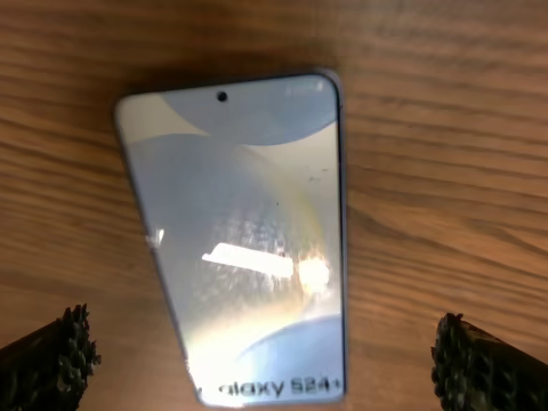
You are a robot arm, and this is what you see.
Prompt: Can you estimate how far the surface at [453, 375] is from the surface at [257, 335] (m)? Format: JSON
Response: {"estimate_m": 0.08}

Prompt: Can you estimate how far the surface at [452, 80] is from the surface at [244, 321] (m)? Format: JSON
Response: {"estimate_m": 0.12}

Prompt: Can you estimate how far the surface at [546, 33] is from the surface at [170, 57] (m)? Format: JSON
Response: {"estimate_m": 0.12}

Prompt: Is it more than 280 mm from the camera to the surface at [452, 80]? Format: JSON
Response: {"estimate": false}

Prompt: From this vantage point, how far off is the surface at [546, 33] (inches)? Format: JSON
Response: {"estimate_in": 5}

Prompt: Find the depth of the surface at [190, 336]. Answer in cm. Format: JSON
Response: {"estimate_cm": 16}

